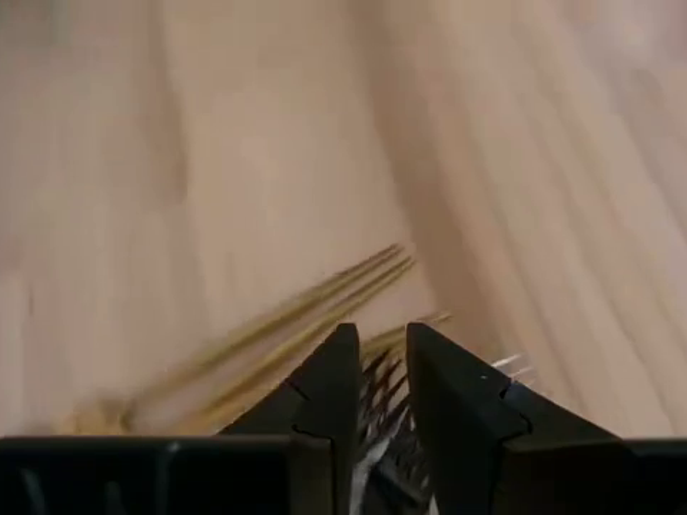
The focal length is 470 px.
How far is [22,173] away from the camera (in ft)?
0.832

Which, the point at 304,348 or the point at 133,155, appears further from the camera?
the point at 133,155

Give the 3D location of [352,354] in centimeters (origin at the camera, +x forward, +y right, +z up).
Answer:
(8.8, 0.2, -1.8)

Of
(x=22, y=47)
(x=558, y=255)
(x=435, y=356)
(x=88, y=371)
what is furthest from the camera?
(x=22, y=47)

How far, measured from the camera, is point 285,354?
22.5 centimetres

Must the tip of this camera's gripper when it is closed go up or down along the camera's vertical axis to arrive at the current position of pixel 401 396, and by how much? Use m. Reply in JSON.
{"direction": "down", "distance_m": 0.047}

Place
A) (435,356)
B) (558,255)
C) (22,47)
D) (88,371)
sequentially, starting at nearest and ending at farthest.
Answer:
(435,356), (88,371), (558,255), (22,47)

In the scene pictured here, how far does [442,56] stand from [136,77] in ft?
0.611

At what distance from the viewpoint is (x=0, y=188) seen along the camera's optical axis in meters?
0.251

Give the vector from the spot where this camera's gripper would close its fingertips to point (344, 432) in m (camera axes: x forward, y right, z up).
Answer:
(-0.046, -0.011, -0.005)

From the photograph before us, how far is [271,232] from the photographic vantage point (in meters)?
0.246

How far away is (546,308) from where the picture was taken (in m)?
0.236

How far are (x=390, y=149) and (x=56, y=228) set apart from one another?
0.185 metres

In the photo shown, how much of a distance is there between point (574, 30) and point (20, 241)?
35.0 centimetres

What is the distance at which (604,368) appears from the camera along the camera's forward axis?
22.7 centimetres

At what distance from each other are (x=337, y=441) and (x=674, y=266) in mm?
259

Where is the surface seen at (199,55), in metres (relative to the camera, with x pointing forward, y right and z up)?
(0.282, -0.088, 0.124)

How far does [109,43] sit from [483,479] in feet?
1.043

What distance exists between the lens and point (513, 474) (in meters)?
0.056

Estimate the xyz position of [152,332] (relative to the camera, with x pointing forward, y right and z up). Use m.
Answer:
(0.227, -0.094, -0.037)

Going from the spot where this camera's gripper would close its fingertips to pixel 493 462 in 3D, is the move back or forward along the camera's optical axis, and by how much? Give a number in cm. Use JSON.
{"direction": "back", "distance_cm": 4.8}

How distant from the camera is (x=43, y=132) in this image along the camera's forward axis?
0.860 feet

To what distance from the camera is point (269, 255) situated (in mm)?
241

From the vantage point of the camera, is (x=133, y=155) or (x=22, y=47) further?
(x=22, y=47)

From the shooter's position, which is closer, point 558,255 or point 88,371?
point 88,371

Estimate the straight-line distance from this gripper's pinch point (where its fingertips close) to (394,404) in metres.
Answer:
0.121

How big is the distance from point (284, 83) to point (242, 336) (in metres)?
0.152
